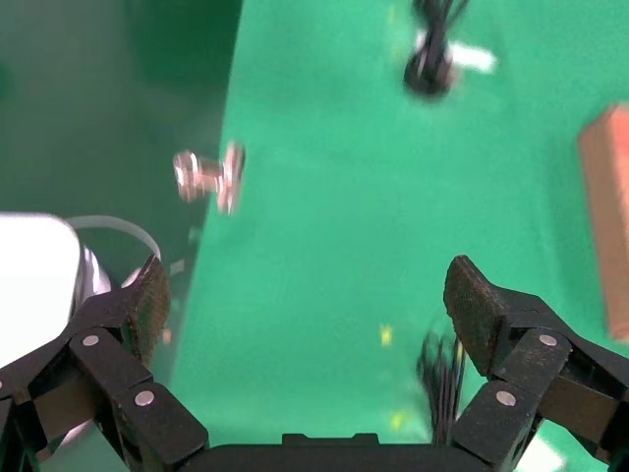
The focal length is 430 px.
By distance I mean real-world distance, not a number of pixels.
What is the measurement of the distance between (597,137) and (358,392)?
378mm

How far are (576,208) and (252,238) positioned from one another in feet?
1.114

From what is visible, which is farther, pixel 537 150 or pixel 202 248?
pixel 537 150

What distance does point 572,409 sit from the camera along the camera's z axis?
0.329 ft

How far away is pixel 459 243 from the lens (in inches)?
16.93

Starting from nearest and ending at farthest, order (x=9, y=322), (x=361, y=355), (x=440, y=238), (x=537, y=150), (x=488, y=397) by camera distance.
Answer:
1. (x=488, y=397)
2. (x=9, y=322)
3. (x=361, y=355)
4. (x=440, y=238)
5. (x=537, y=150)

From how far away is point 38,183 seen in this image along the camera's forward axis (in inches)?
15.38

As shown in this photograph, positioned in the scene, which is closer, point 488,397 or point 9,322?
point 488,397

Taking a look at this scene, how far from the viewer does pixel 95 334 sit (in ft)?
0.316

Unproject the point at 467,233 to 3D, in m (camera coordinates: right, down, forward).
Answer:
(0.149, -0.002, 0.436)

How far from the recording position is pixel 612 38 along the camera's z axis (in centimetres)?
60.1

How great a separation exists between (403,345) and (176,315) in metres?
0.198

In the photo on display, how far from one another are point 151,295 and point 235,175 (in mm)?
312

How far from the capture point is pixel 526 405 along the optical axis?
3.23 inches

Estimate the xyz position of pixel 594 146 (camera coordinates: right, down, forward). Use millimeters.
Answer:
(299, -96, 486)

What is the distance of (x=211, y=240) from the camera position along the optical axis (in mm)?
392

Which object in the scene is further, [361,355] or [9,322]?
[361,355]

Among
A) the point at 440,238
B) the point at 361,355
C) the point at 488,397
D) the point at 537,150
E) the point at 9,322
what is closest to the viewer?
the point at 488,397

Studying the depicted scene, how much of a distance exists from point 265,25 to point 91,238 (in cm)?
33.0

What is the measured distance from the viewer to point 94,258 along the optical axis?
1.145 feet

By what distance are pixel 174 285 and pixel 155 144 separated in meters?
0.155

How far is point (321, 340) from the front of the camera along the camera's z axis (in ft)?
1.209

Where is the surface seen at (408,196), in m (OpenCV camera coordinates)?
(0.094, -0.040, 0.444)
